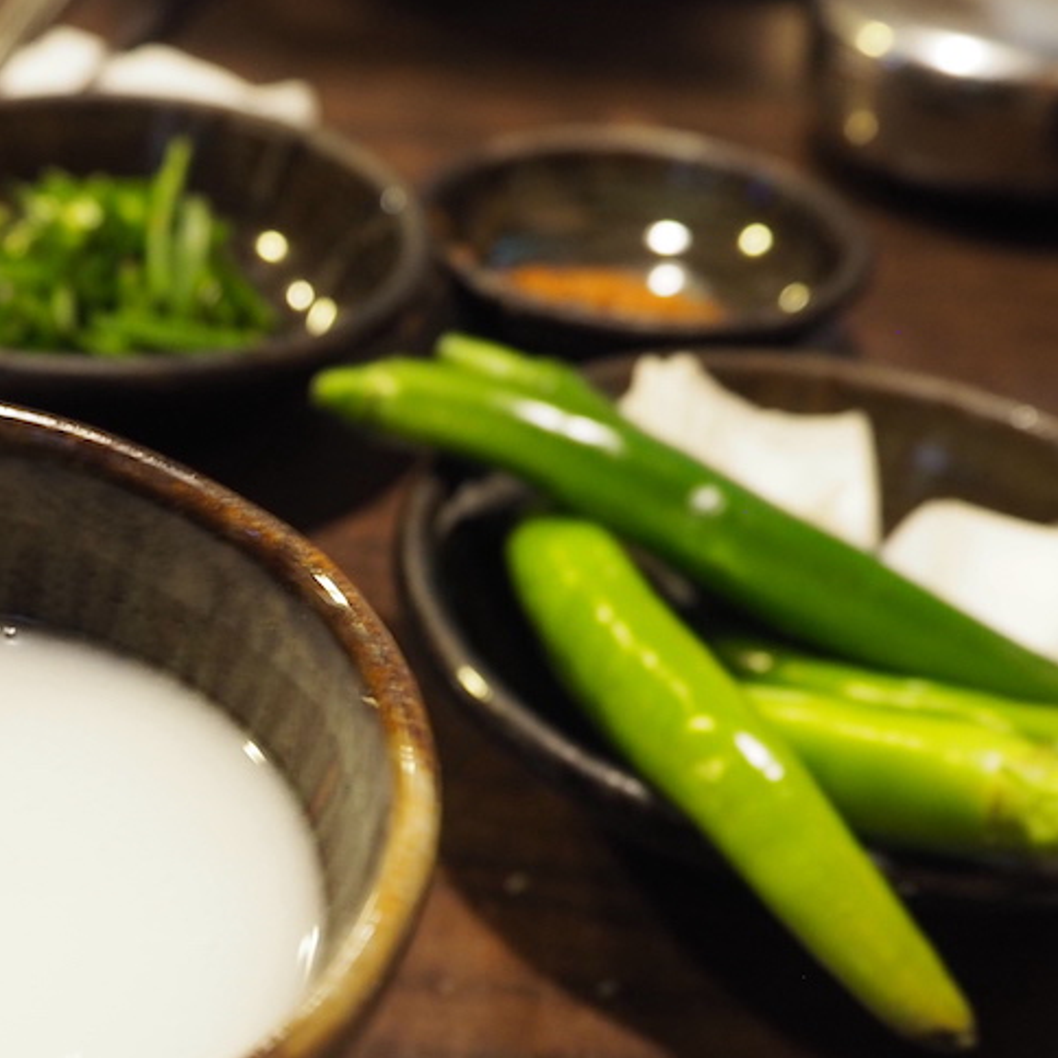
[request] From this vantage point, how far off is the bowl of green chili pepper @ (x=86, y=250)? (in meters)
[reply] approximately 0.384 m
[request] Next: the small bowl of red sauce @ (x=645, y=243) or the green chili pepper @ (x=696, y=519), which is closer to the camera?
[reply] the green chili pepper
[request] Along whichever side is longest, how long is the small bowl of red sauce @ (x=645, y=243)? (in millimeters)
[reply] approximately 84 mm
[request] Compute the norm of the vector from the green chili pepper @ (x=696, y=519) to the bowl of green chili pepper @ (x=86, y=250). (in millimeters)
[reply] approximately 130 mm
